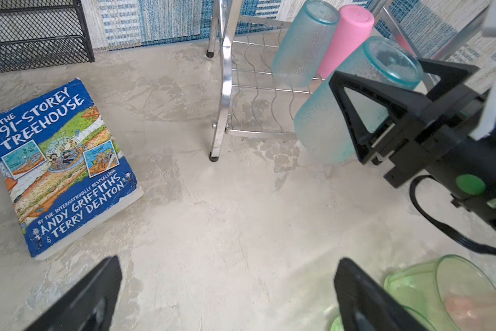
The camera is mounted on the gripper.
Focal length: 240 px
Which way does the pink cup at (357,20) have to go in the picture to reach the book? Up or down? Down.
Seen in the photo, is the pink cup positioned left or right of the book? Right.
